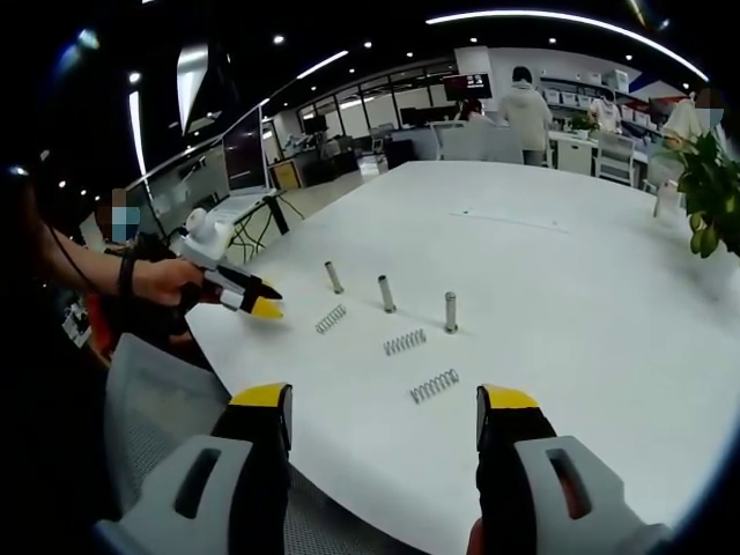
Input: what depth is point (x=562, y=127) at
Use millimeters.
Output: 2840 mm
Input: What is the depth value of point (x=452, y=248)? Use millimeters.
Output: 439 mm
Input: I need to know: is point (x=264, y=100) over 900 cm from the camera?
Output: No
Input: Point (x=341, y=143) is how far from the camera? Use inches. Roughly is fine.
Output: 190 in
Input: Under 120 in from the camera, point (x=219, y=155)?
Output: No
